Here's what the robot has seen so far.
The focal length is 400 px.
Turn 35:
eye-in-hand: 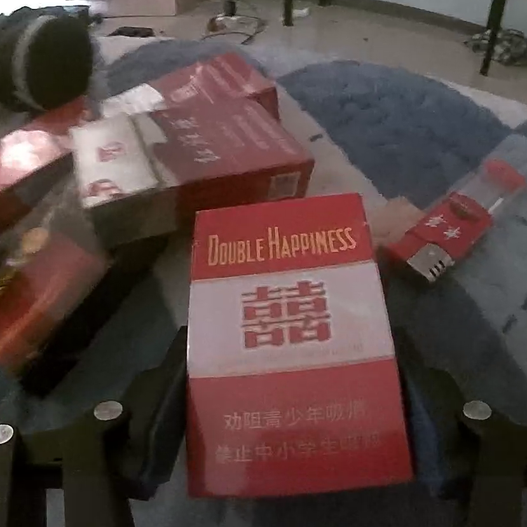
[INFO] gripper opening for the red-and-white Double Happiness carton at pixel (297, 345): 50 mm
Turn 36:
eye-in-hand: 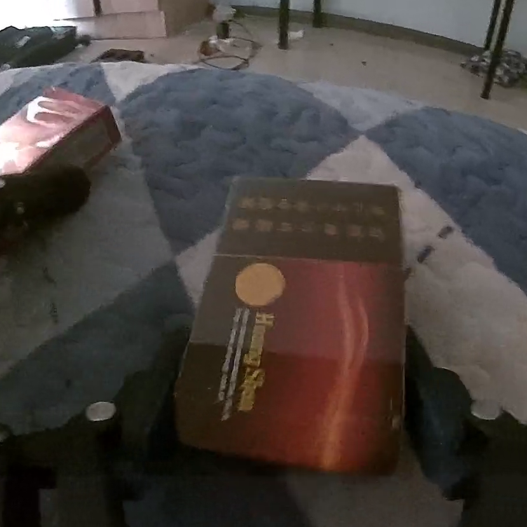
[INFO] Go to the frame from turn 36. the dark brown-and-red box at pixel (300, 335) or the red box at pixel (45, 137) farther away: the red box
